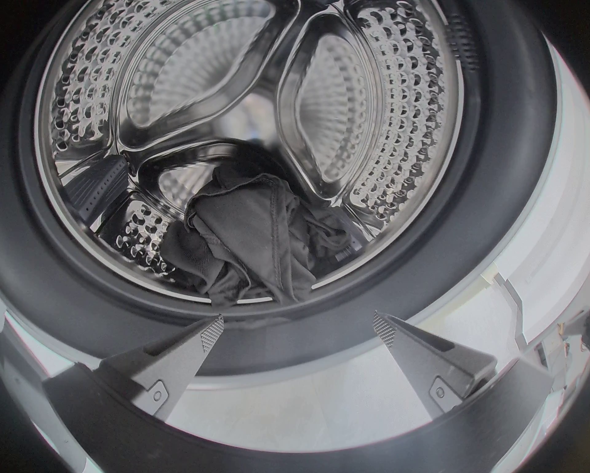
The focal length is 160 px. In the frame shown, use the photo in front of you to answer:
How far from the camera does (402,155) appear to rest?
22.5 cm

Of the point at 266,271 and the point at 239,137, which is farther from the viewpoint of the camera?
the point at 239,137

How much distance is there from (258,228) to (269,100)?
188mm

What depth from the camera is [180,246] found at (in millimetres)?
133

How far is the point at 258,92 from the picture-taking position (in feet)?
0.554

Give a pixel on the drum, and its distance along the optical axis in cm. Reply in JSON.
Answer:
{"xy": [332, 98], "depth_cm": 23.1}

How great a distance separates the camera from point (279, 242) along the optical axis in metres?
0.143

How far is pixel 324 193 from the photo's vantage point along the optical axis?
1.152 feet

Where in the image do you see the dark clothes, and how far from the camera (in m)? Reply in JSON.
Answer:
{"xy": [251, 240], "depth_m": 0.134}

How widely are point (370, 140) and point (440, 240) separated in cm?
27.5

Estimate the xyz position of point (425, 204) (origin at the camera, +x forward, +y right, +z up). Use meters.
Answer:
(0.119, 0.118, 0.029)

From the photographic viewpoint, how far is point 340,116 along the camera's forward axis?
0.855ft

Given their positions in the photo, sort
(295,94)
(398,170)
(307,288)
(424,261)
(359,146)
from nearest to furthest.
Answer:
(424,261)
(307,288)
(295,94)
(398,170)
(359,146)

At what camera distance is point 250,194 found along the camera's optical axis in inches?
5.82

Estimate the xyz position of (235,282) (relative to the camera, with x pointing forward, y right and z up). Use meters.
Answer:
(0.133, -0.052, -0.041)

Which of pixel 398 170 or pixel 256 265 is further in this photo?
pixel 398 170

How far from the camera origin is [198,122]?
0.180m

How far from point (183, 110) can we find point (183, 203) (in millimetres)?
179

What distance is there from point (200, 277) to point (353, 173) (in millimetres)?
350
